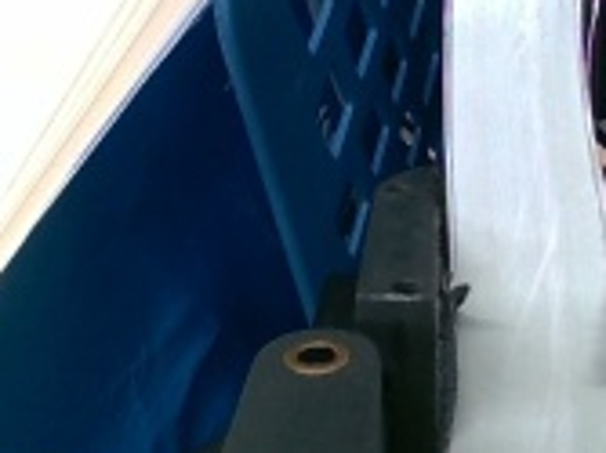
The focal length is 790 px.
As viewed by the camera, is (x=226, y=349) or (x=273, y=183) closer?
(x=273, y=183)

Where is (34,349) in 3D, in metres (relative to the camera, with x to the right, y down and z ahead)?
(-0.038, 0.018, 0.123)

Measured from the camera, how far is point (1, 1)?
0.493 ft

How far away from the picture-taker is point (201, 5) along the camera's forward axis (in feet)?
0.432

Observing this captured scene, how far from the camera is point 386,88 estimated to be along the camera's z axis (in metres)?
0.154

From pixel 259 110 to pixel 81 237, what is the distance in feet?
0.121

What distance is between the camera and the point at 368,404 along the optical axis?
6.5 centimetres

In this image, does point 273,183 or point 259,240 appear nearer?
point 273,183

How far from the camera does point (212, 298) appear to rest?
161mm

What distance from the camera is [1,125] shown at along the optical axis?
0.431ft

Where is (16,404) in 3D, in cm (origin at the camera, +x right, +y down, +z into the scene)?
(-4.0, 2.5, 12.3)

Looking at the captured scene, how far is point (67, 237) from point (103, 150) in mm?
14

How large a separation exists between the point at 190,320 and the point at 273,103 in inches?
2.36

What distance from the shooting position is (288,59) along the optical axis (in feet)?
0.375

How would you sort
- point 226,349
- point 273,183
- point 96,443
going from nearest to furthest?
point 273,183, point 96,443, point 226,349

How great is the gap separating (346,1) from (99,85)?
42 millimetres

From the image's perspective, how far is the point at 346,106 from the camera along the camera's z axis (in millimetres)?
136

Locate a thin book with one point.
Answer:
(517,110)
